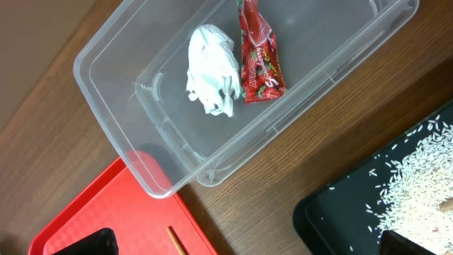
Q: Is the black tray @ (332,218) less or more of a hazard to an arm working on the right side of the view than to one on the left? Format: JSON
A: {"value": "more"}
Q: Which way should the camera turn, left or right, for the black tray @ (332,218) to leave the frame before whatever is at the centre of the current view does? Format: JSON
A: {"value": "left"}
